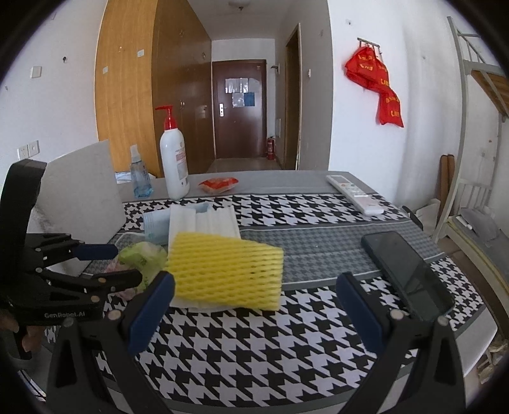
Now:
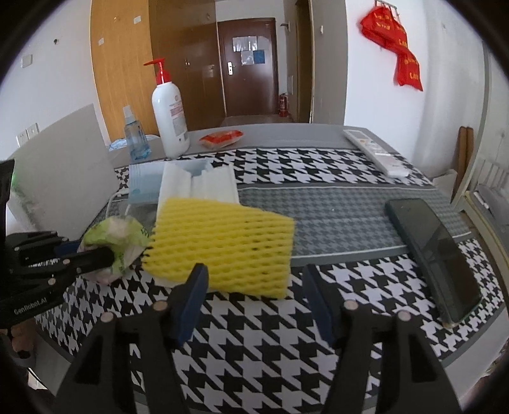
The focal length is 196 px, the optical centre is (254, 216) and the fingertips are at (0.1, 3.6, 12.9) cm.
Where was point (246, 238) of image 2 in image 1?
[245, 264]
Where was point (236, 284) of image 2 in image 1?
[238, 299]
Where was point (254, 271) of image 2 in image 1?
[253, 289]
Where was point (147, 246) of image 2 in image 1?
[162, 271]
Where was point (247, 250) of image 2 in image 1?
[246, 274]
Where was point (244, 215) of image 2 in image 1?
[243, 247]
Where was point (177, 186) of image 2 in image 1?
[184, 224]
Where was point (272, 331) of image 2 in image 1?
[272, 338]
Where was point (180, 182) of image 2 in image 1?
[186, 222]
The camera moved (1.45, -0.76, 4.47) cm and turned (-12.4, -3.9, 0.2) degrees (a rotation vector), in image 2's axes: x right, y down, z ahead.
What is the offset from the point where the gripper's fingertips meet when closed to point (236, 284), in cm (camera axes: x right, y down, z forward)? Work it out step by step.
Same point in image 1: (238, 299)
Lens distortion: too large to triangulate
Estimated depth ≈ 13.2 cm
Right of the camera ≈ -1.3 cm
Down from the camera ≈ 4.8 cm
Offset = (right, down, depth) − fingertips = (-1.3, 4.8, 13.2) − (0.1, 3.6, 12.9) = (-1.4, 1.2, 0.3) cm
Is that point where the fingertips would close? maybe
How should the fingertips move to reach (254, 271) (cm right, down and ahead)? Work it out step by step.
Same point in image 1: (253, 289)
Lens distortion: too large to triangulate
Estimated depth ≈ 13.4 cm
Right of the camera = (x − centre x) × depth / focal length = (254 − 254) × 13.4 / 196 = 0.0 cm
Down from the camera = (y − centre y) × depth / focal length = (271 − 216) × 13.4 / 196 = 3.8 cm
Offset = (right, down, depth) − fingertips = (0.0, 3.8, 13.4) − (0.1, 3.6, 12.9) = (-0.1, 0.2, 0.5) cm
Is that point where the fingertips would close? yes
